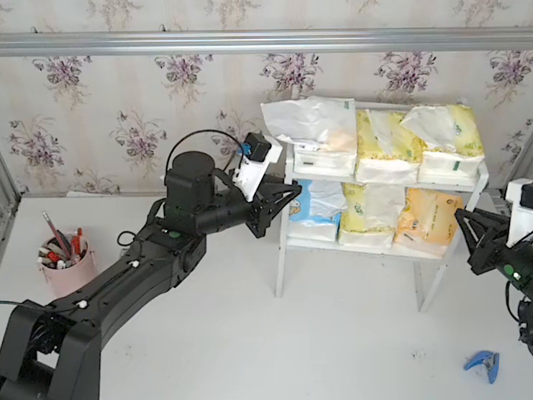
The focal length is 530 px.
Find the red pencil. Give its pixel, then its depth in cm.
(59, 234), 99.4 cm
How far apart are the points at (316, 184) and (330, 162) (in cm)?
16.7
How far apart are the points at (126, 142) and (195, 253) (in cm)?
55.6
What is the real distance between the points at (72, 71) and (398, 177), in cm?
66.1
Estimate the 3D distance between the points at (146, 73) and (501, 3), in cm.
67.0
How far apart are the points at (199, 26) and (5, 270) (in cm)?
63.0
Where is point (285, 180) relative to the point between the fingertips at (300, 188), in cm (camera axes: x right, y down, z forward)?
-2.5, -0.9, -2.0
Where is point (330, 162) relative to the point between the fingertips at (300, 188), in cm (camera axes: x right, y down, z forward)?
3.8, -3.1, -5.7
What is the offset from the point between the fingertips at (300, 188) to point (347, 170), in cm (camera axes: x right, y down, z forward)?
6.5, -2.1, -4.7
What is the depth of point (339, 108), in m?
0.819
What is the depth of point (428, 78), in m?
1.060
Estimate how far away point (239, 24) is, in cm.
96.9
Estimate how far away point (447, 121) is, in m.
0.806
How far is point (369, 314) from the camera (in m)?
1.025
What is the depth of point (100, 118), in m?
1.113
